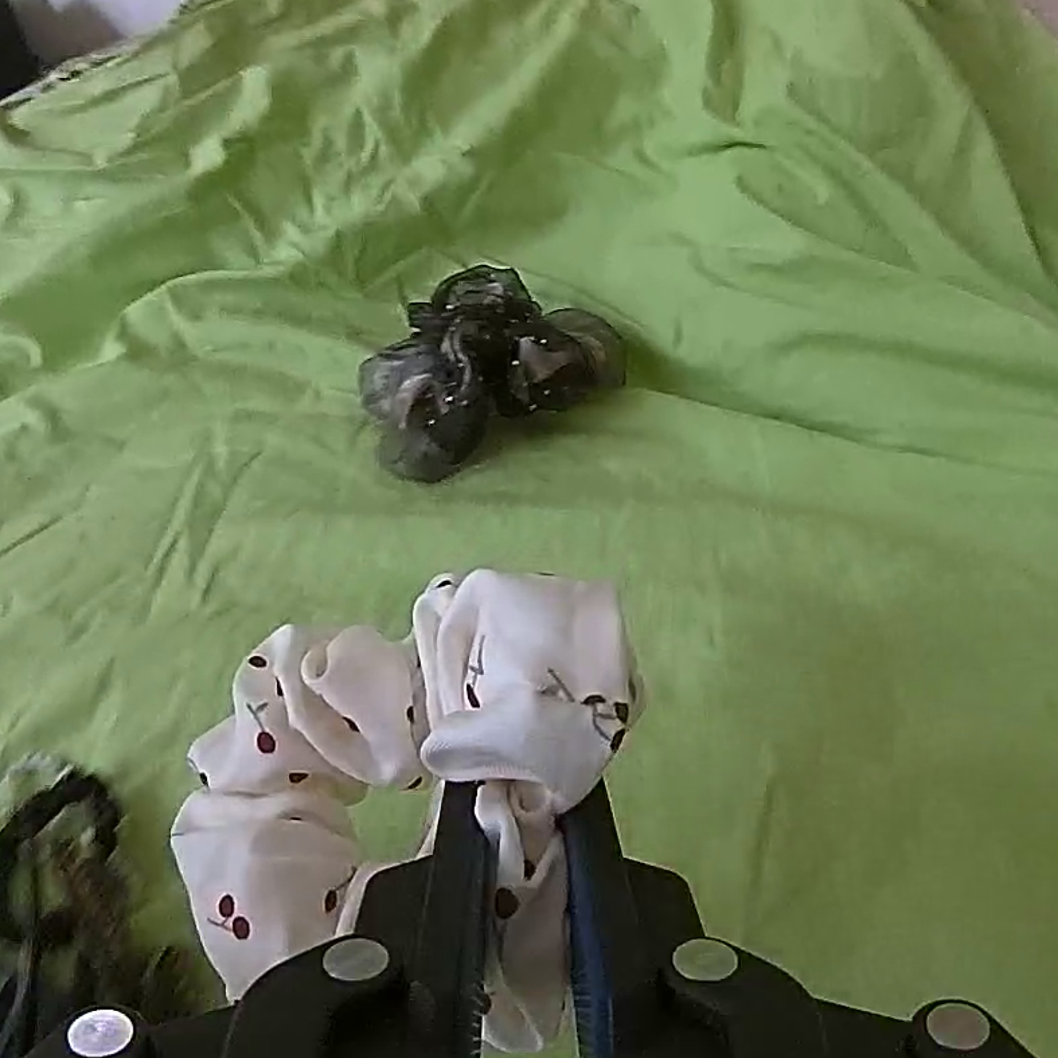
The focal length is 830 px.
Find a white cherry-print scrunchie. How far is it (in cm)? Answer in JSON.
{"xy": [381, 733], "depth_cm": 13.0}
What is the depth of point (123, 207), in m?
0.39
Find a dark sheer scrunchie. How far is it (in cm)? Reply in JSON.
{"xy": [481, 370], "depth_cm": 31.3}
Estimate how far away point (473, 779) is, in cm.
10.5
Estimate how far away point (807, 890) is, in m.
0.19
